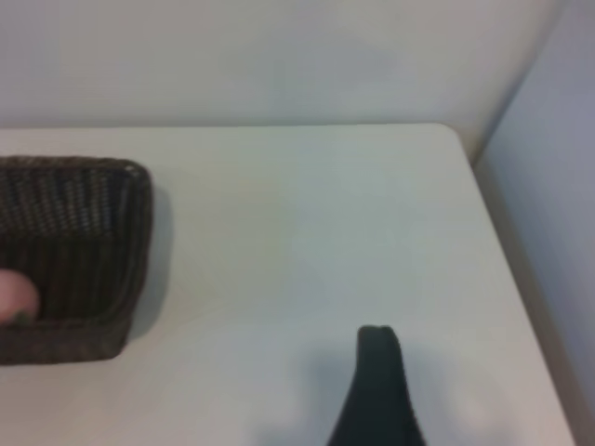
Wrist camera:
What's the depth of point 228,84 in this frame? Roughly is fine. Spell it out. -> Sixty-five centimetres
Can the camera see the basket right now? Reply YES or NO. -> YES
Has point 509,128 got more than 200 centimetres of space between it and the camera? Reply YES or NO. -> NO
